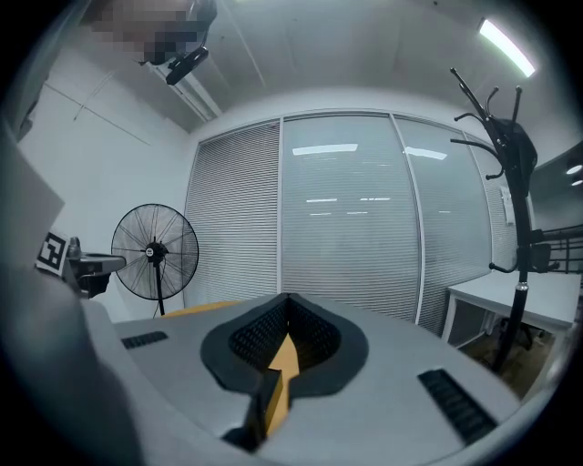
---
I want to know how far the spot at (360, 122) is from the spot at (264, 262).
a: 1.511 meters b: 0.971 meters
a
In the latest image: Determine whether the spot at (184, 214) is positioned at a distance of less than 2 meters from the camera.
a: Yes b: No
a
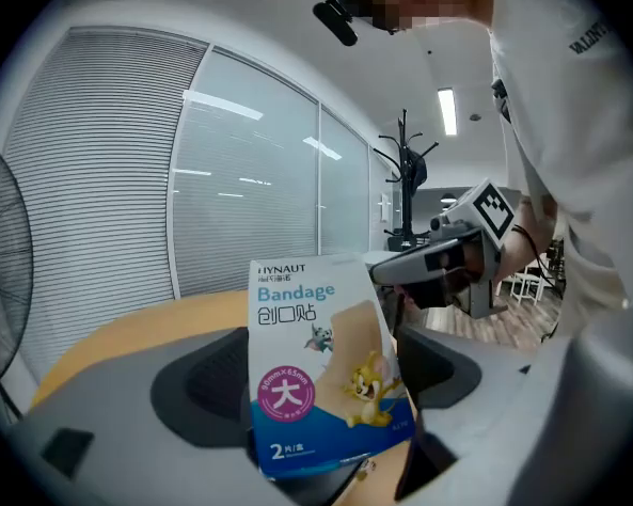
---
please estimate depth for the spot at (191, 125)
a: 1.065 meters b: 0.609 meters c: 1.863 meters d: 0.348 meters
b
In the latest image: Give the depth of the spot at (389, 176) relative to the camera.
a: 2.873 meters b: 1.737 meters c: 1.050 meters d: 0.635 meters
a
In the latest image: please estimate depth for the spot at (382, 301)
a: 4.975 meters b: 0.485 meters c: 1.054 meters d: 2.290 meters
d
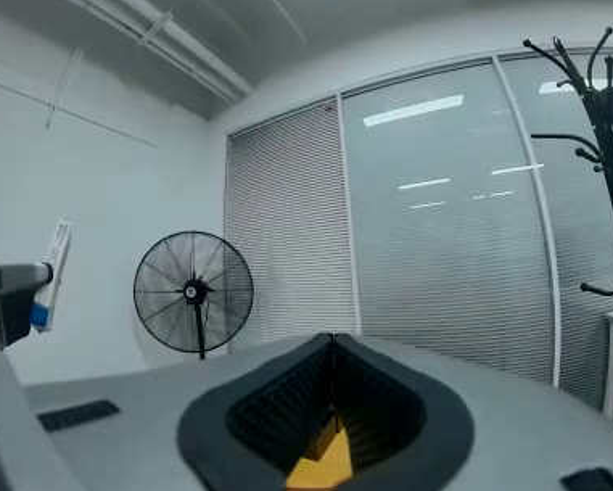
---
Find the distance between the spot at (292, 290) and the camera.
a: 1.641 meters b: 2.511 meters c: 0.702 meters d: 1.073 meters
a
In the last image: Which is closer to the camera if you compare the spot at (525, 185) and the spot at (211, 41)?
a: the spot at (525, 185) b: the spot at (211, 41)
a
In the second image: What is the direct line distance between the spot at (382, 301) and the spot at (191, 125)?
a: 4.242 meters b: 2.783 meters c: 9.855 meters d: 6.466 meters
b
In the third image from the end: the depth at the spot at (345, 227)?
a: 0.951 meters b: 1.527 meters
a
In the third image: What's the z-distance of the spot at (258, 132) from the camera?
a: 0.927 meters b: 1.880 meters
b
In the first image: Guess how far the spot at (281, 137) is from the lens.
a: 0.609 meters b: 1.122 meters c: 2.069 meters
b
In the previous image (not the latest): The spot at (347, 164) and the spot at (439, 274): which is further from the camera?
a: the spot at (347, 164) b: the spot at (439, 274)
a
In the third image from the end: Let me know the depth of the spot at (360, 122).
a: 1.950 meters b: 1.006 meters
b
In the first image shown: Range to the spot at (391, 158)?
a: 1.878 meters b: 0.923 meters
b
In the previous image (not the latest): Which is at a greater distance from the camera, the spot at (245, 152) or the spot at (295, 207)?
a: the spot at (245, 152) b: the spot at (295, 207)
b
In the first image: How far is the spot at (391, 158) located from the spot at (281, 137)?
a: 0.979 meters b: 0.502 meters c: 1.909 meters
a
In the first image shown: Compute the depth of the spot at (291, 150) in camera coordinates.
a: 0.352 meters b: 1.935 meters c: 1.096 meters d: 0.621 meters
c
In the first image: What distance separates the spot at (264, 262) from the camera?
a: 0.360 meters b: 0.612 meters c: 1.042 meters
c
